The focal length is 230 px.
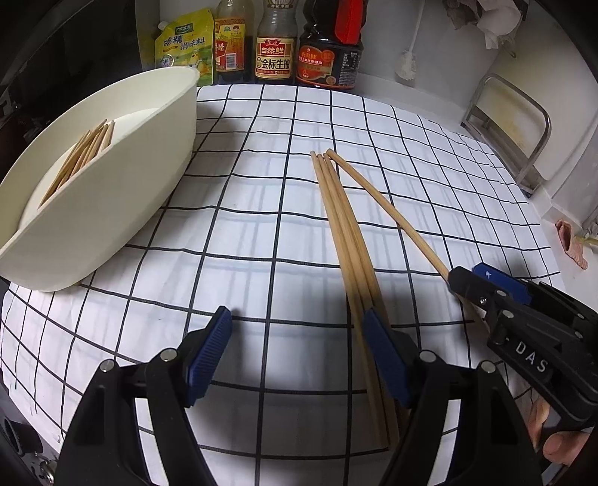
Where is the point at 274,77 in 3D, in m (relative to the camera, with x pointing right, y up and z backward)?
(-0.039, 0.281, -0.290)

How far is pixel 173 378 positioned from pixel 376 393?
0.10m

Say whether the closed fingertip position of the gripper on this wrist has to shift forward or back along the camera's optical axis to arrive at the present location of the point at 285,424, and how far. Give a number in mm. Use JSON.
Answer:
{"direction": "back", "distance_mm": 37}

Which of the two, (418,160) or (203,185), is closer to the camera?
(203,185)

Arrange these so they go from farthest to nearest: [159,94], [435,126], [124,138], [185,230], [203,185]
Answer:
[435,126]
[159,94]
[203,185]
[185,230]
[124,138]

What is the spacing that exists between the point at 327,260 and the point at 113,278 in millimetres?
154

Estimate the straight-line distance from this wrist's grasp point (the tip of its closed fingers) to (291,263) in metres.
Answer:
0.03

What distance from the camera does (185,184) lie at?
0.17m

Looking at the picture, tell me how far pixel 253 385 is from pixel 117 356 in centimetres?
8.8

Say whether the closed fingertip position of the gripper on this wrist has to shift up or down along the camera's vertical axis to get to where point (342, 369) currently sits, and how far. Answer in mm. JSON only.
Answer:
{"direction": "down", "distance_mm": 30}

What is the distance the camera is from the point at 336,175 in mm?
192

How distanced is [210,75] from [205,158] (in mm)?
271

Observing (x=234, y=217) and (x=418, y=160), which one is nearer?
(x=234, y=217)

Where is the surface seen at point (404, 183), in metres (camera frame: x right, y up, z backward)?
(0.106, 0.068, -0.205)

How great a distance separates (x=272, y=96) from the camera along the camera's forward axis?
10.11 inches

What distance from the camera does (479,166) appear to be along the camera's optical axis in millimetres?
252

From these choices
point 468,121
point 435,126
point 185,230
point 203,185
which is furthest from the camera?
point 468,121

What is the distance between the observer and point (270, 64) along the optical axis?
0.27 metres

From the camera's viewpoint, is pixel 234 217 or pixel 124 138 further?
pixel 234 217

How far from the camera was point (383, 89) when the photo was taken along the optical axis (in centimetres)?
34.7

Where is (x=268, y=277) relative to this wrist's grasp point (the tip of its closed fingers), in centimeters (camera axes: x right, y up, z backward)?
(-1.8, 1.9, -0.8)

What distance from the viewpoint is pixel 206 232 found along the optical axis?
0.498 feet

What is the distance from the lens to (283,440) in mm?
88

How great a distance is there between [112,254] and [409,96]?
53.3cm

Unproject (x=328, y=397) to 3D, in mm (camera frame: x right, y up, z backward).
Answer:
(16, -78, -104)

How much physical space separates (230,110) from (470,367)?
0.37 metres

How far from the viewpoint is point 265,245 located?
15.0 centimetres
